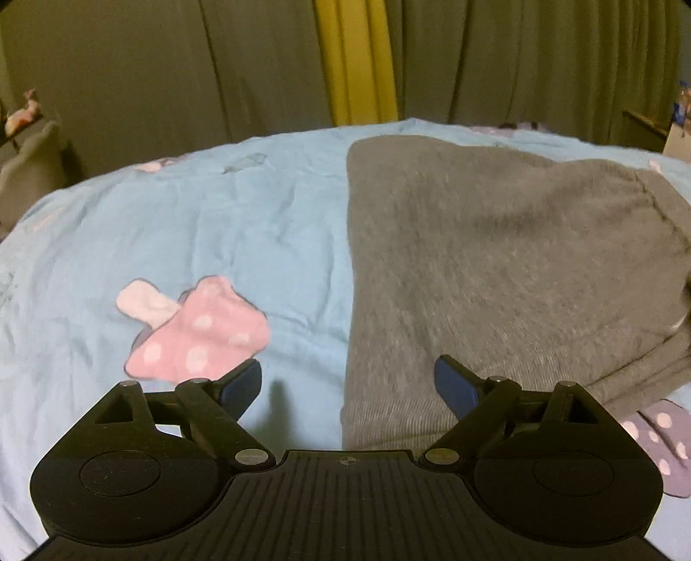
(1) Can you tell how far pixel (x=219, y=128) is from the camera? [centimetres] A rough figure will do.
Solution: Looks like 113 cm.
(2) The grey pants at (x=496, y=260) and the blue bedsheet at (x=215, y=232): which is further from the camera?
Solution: The blue bedsheet sits farther back.
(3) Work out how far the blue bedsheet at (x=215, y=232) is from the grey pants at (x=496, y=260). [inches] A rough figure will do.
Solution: It's about 11 in.
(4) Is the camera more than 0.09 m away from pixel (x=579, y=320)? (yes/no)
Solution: yes
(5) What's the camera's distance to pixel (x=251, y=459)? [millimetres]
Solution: Its depth is about 61 mm.
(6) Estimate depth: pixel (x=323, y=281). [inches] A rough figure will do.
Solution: It's 10 in away.
